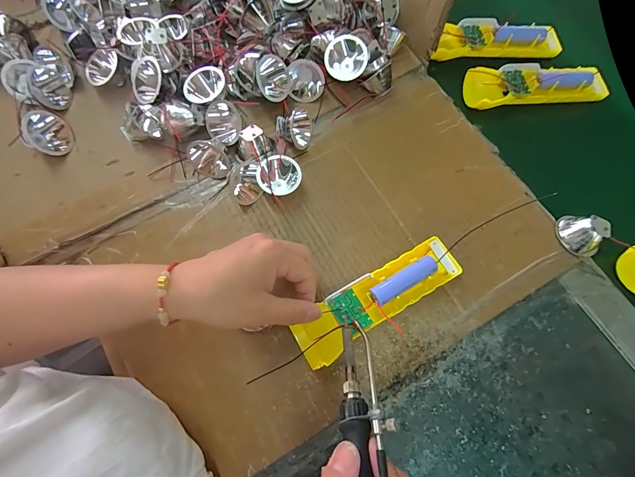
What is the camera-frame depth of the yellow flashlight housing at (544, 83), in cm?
38.1
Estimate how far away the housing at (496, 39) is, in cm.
40.3
